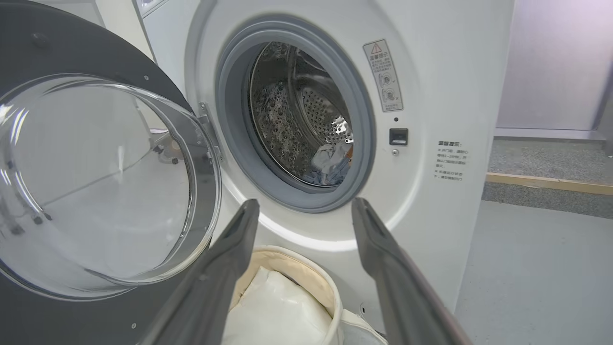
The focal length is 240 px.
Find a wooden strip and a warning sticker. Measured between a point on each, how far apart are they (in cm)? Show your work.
Wooden strip: at (530, 181), depth ~ 68.4 cm
Warning sticker: at (375, 49), depth ~ 25.1 cm
Gap across the image ~ 62.5 cm
Depth gap = 68.4 - 25.1 = 43.3 cm
Distance = sqrt(gap across the image**2 + depth gap**2) = sqrt(62.5**2 + 43.3**2) = 76.0 cm
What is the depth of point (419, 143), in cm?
26.5
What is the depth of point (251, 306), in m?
0.50
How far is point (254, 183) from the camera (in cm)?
50.4
